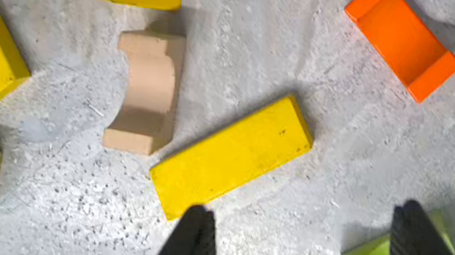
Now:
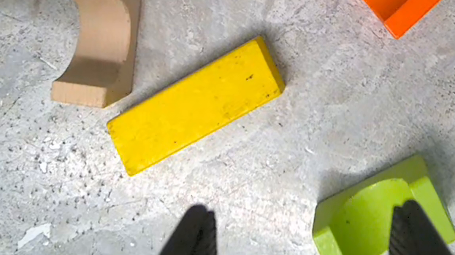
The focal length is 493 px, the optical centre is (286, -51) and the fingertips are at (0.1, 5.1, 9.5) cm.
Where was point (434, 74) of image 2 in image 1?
[452, 136]
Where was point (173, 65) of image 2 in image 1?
[211, 117]
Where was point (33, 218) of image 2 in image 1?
out of view
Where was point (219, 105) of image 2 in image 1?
[254, 157]
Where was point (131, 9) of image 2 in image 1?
[176, 64]
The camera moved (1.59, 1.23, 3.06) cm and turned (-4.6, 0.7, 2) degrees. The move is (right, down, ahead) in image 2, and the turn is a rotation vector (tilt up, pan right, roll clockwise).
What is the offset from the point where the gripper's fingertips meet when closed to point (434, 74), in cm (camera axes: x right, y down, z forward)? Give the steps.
Match in image 1: (452, 136)
Lens distortion: small, but non-square pixels can throw off triangulation
Depth by eye ≈ 25.6 cm
Right of the camera ≈ 7.7 cm
Down from the camera ≈ 6.1 cm
Offset = (right, down, depth) − fingertips = (7.7, 6.1, 25.6) − (0.1, 5.1, 9.5) = (7.6, 1.0, 16.1) cm
Would the fingertips close on that exact spot? no
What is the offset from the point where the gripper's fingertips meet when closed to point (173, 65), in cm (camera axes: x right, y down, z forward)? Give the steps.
Match in image 1: (211, 117)
Lens distortion: small
With the camera's turn undone = (211, 117) rotated by (4.6, -0.7, -2) degrees = (212, 77)
Shift in x = 212 − 173 = 39 px
Pixels from centre = 212 − 286 = -74 px
Depth = (focal length × move right − pixels from centre × move ahead) / shift = (493 × 1.59 − (-74) × 3.06) / 39 = (783.87 − (-226.44)) / 39 = 1010.31 / 39 = 25.9 cm
Right of the camera ≈ -5.9 cm
Down from the camera ≈ 5.7 cm
Offset = (right, down, depth) − fingertips = (-5.9, 5.7, 25.9) − (0.1, 5.1, 9.5) = (-6.0, 0.6, 16.4) cm
Would the fingertips close on that exact spot? no
